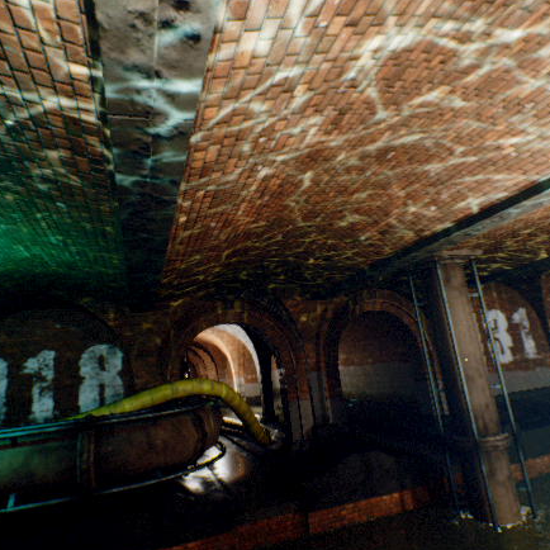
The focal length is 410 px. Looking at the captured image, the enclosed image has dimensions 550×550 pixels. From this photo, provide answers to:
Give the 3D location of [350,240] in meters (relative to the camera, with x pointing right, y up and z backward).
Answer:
(1.40, 0.67, -7.57)

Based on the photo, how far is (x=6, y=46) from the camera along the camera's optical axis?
227 centimetres

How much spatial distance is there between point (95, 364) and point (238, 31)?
10.5 metres

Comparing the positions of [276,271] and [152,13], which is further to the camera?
[276,271]

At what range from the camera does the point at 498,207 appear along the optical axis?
5.72m

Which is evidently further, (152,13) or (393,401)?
(393,401)

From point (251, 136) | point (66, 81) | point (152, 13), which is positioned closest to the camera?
point (152, 13)

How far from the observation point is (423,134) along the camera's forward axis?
4.29 meters

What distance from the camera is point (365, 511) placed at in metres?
9.97

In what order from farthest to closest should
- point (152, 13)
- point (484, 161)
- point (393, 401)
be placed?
point (393, 401) → point (484, 161) → point (152, 13)

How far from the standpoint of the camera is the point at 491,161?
481 cm

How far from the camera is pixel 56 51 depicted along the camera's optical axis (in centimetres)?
228

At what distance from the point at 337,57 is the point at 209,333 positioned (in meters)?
19.2

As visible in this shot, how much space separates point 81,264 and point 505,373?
48.0 ft

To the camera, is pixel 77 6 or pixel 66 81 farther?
pixel 66 81

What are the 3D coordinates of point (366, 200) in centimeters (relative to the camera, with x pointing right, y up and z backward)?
(134, 110, -593)

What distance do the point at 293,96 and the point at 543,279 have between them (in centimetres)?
1514

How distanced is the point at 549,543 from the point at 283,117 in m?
13.7

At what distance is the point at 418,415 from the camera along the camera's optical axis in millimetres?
14327

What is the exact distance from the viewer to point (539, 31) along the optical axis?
300 centimetres

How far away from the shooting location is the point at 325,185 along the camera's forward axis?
17.3 feet

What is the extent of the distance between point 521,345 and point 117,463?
48.2ft

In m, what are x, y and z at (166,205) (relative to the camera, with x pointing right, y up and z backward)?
(-1.11, 0.72, -4.11)
